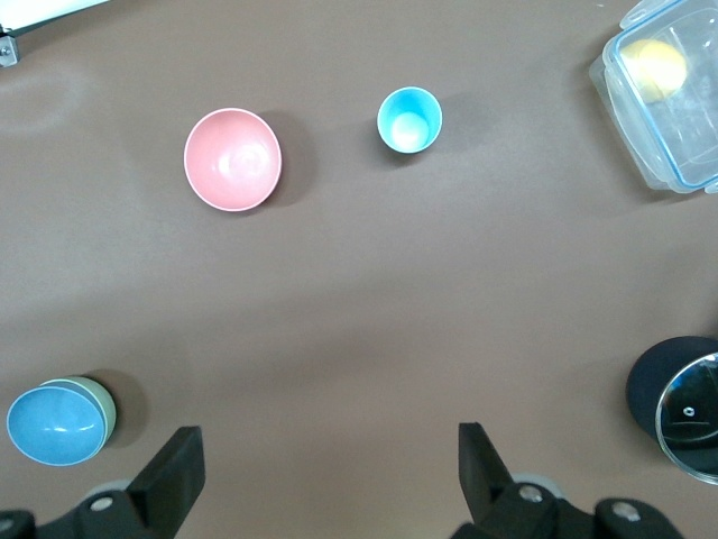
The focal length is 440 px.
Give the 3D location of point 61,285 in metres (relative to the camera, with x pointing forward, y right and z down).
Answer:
(0.678, -0.474, 0.023)

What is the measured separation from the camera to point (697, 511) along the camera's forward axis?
63.0 cm

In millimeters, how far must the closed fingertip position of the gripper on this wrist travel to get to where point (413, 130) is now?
480

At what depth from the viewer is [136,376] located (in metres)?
0.690

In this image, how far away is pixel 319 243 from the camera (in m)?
0.639

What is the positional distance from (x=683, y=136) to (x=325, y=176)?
1.499ft

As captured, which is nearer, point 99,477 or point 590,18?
point 590,18

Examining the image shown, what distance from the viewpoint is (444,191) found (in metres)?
0.613

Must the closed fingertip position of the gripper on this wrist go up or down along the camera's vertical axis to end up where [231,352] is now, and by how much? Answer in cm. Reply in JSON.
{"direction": "down", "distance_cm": 6.5}

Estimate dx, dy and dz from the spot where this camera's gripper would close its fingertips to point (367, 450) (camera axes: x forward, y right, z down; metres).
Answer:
(0.510, 0.019, 0.220)

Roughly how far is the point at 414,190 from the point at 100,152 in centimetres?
46.9

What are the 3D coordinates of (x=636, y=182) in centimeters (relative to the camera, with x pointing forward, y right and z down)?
(57.7, 36.9, -11.9)

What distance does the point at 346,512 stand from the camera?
2.274ft

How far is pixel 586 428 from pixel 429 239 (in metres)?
0.363

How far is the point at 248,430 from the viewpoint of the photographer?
0.688m

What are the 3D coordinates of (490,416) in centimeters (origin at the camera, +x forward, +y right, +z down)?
(65.0, 19.4, 21.7)

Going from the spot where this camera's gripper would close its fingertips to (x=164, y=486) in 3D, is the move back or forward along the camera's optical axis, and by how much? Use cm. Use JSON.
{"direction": "back", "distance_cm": 4.4}

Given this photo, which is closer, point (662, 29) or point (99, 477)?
point (662, 29)

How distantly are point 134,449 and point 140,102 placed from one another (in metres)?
0.548

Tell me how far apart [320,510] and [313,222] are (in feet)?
1.512

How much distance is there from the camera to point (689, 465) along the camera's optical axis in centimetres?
54.0

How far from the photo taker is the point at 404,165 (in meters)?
0.612

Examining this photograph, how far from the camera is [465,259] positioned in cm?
62.2

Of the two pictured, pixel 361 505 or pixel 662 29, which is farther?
pixel 361 505

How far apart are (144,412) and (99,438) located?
0.288ft
